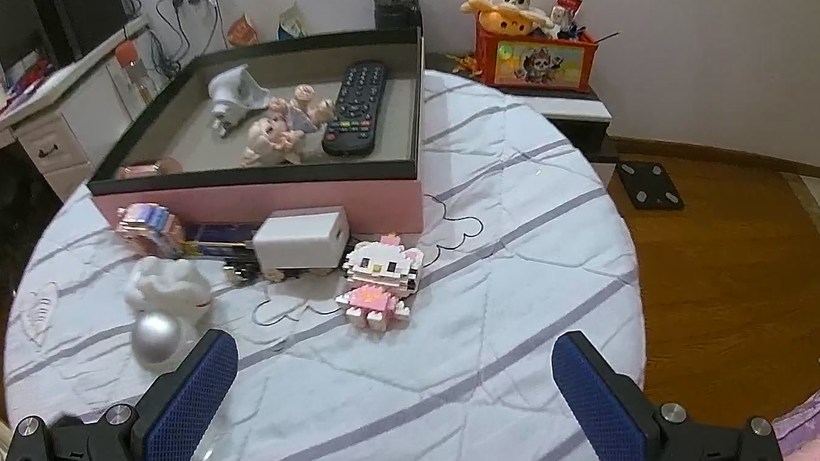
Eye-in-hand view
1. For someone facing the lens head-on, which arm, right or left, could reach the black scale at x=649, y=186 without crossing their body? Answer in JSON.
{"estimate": "left"}
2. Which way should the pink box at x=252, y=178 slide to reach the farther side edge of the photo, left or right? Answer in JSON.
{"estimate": "right"}
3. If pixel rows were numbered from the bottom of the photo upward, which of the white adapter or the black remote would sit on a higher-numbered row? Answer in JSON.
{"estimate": "the black remote"}
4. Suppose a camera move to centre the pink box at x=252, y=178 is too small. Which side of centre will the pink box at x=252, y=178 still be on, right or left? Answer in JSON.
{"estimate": "left"}
